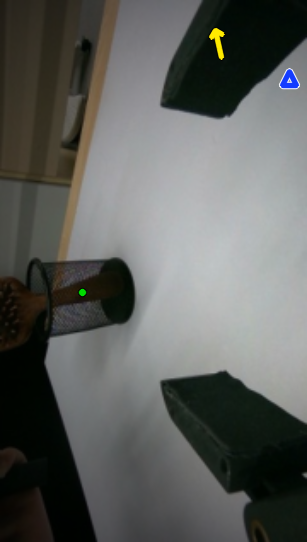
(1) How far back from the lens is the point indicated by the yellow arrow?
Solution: 6.7 cm
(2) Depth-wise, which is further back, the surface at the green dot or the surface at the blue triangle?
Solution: the surface at the green dot
